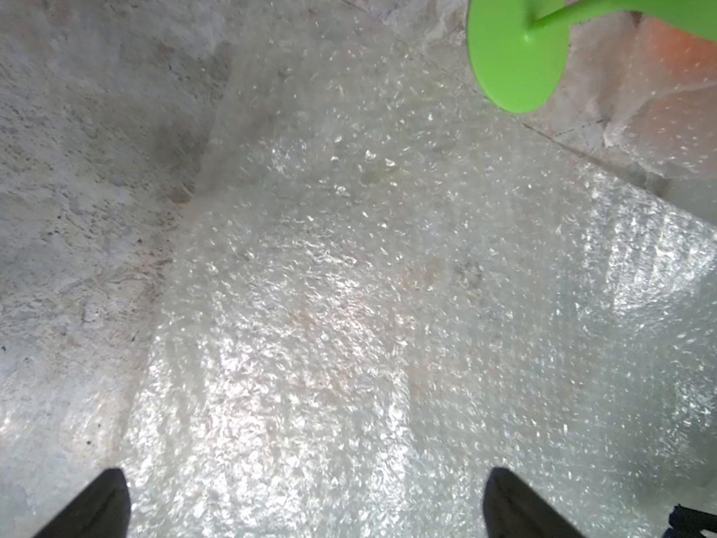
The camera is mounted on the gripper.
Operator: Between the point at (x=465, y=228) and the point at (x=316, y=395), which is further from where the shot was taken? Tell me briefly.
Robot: The point at (x=465, y=228) sits farther back.
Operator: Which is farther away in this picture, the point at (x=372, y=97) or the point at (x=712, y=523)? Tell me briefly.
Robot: The point at (x=712, y=523) sits farther back.
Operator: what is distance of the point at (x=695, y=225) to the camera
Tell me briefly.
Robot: The point at (x=695, y=225) sits about 332 millimeters away.
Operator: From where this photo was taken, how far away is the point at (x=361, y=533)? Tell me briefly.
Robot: Looks like 219 millimeters.
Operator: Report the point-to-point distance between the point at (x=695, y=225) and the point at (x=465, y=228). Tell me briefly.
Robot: Around 224 millimeters, point to point.
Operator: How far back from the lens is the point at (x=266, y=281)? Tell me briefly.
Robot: 169 millimeters from the camera.
